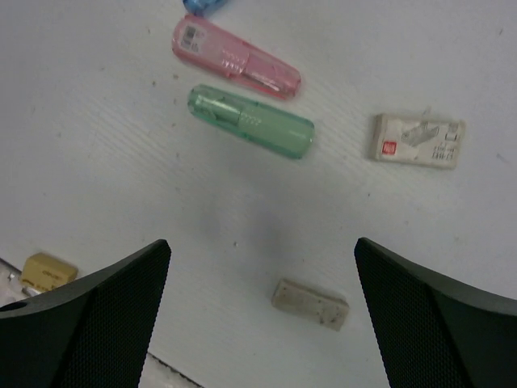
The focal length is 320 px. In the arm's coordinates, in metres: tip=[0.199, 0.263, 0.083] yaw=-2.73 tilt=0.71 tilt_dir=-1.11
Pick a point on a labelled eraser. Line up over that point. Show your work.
Labelled eraser: pixel (418, 140)
Spot straight below the gripper: (267, 205)
Offset right in the image ≈ 0.096 m
Offset up in the image ≈ 0.045 m
Image right, in the arm's axes = (cos(yaw), sin(yaw)) = (cos(-2.73), sin(-2.73)) = (-0.916, -0.400)
Image up, in the arm's axes = (-sin(yaw), cos(yaw)) = (0.400, -0.916)
Move = offset right × image right + offset up × image up = 0.096 × (-0.916, -0.400) + 0.045 × (0.400, -0.916) = (-0.070, -0.080) m
Target = tip + move = (0.199, 0.263) + (-0.070, -0.080) = (0.129, 0.183) m
Length of the move = √((-0.070)² + (-0.080)²) = 0.106 m
Lined up before the move (within 0.02 m)? 0.106 ≥ 0.02, so no
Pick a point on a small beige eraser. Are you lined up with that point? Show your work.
Small beige eraser: pixel (311, 304)
Spot straight below the gripper: (267, 205)
Offset right in the image ≈ 0.032 m
Offset up in the image ≈ -0.071 m
Image right, in the arm's axes = (cos(yaw), sin(yaw)) = (cos(-2.73), sin(-2.73)) = (-0.916, -0.400)
Image up, in the arm's axes = (-sin(yaw), cos(yaw)) = (0.400, -0.916)
Move = offset right × image right + offset up × image up = 0.032 × (-0.916, -0.400) + (-0.071) × (0.400, -0.916) = (-0.058, 0.052) m
Target = tip + move = (0.199, 0.263) + (-0.058, 0.052) = (0.141, 0.315) m
Length of the move = √((-0.058)² + 0.052²) = 0.078 m
Lined up (within 0.02 m)? 0.078 ≥ 0.02, so no
